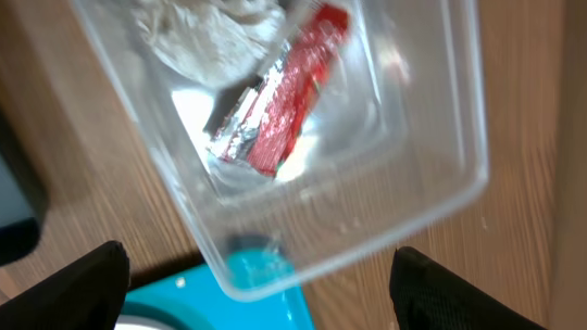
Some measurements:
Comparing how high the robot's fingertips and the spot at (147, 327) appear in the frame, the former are higher.
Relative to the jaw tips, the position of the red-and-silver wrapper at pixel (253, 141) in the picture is higher.
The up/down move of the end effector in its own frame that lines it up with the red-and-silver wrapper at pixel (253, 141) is 45mm down.
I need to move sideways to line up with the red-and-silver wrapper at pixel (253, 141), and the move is 5mm left.
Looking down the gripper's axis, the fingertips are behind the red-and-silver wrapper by 159mm.
